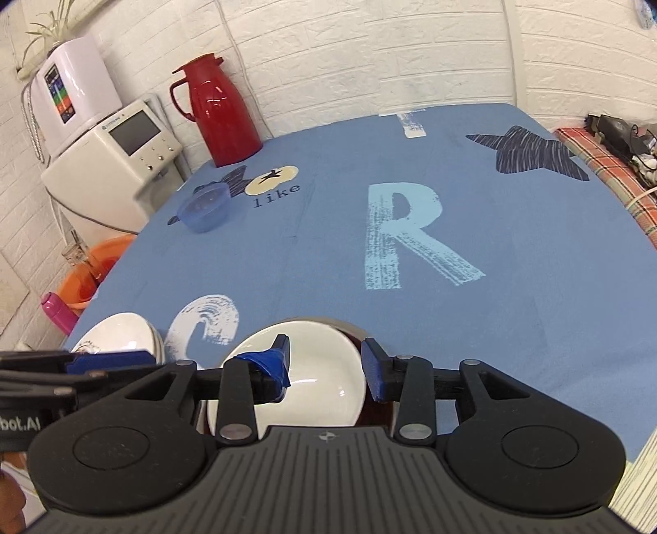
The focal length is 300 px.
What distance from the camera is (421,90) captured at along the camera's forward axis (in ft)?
2.10

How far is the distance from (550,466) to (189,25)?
946 mm

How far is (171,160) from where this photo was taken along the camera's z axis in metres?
0.76

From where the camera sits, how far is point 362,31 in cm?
55.7

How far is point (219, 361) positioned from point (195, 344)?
4.6cm

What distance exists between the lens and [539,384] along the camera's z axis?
0.577ft

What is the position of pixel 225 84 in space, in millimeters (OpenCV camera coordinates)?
(-252, -448, 620)

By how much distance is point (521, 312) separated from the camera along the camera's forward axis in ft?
0.73

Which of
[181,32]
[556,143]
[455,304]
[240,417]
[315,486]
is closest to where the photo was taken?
[315,486]

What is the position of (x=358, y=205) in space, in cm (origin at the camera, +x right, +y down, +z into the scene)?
(4.0, -8.4, 40.7)

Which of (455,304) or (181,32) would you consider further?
(181,32)

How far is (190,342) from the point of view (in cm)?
30.9

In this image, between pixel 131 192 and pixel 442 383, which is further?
pixel 131 192

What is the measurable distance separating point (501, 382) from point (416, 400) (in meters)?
0.03

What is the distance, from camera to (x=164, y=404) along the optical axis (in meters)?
0.06

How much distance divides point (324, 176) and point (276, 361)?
0.43 metres

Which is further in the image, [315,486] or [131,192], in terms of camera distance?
[131,192]

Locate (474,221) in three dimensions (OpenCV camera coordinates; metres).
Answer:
(0.166, -0.053, 0.321)

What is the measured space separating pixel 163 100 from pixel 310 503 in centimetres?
99.2

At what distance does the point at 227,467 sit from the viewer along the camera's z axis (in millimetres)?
43

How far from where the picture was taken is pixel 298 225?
0.41m

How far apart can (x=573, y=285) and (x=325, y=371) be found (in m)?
0.24

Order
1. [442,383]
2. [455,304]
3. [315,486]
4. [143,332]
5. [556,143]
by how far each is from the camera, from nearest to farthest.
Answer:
[315,486] → [442,383] → [455,304] → [143,332] → [556,143]
